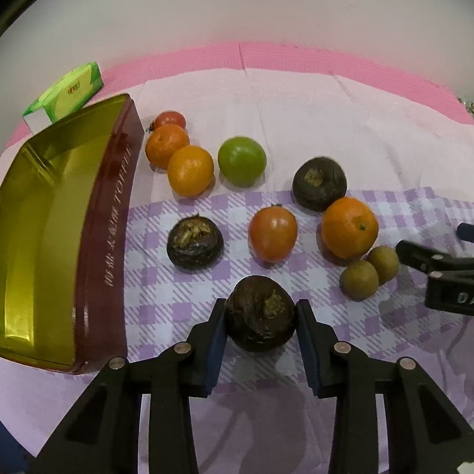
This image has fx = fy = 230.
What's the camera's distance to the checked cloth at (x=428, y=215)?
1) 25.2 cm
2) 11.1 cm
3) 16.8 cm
3) 16.8 cm
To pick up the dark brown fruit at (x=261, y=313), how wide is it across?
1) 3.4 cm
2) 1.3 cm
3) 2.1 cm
1) 3.4 cm
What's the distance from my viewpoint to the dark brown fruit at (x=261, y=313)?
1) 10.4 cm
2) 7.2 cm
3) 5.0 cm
1) 10.4 cm
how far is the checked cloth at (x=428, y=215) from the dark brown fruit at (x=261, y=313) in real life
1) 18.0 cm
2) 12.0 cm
1) 18.0 cm
